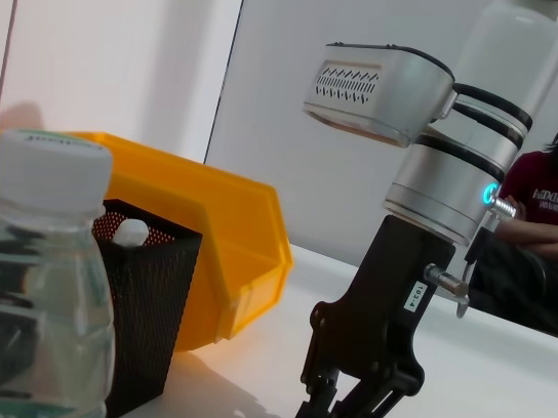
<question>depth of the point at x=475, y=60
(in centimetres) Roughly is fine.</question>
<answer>34</answer>
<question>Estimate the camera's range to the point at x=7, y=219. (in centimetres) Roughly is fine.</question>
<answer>18</answer>
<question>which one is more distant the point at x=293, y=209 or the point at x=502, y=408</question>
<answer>point at x=293, y=209</answer>
